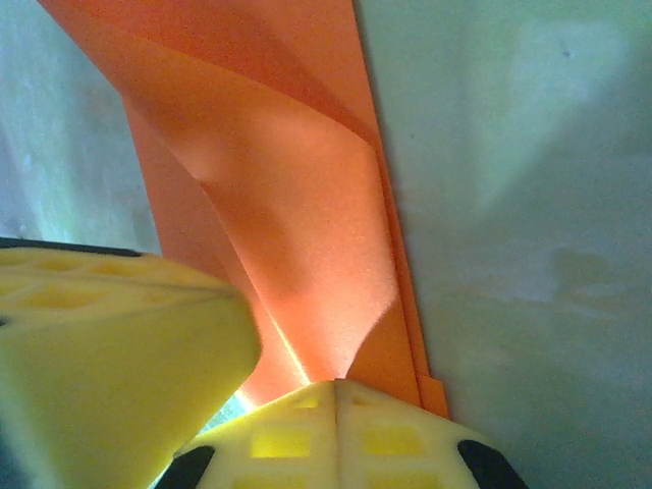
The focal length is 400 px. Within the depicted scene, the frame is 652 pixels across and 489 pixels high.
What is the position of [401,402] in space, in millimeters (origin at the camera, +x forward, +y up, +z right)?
(78, -31, 14)

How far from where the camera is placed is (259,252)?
9.7 centimetres

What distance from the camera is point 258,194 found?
0.090 meters

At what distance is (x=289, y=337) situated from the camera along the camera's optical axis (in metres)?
0.100

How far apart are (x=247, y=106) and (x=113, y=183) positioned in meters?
0.100

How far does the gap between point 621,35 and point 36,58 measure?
0.222 metres

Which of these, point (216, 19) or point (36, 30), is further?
point (36, 30)

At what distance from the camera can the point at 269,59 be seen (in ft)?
0.256

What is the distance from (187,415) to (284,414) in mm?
18

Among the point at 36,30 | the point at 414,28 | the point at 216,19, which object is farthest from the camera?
the point at 36,30

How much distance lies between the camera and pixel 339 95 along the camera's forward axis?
0.229 feet

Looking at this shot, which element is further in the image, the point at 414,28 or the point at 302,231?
the point at 302,231

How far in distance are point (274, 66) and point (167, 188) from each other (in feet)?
0.214

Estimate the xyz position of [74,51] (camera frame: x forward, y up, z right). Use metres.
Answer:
(0.147, 0.072, -0.095)

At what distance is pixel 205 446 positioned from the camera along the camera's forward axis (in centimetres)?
6.4

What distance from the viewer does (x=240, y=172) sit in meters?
0.091

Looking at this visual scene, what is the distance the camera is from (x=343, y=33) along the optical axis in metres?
0.066

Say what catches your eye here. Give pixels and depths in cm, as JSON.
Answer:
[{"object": "paper", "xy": [306, 204], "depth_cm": 8.2}]
